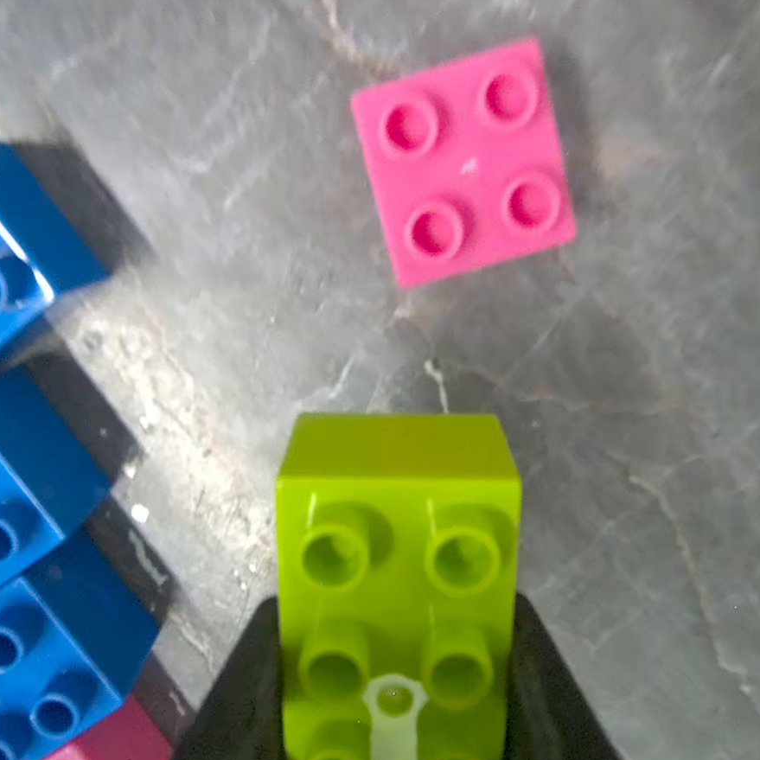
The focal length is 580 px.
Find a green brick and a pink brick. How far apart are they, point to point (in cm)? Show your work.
Green brick: pixel (400, 494), depth ≈ 7.4 cm
Pink brick: pixel (457, 130), depth ≈ 9.6 cm
Difference across the image ≈ 5.0 cm
Depth difference = 9.6 − 7.4 = 2.2 cm
Straight-line distance = √(difference across the image² + depth difference²) = √(5.0² + 2.2²) = 5.5 cm
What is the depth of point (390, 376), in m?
0.123
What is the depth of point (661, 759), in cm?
13.9
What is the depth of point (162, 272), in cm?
11.9
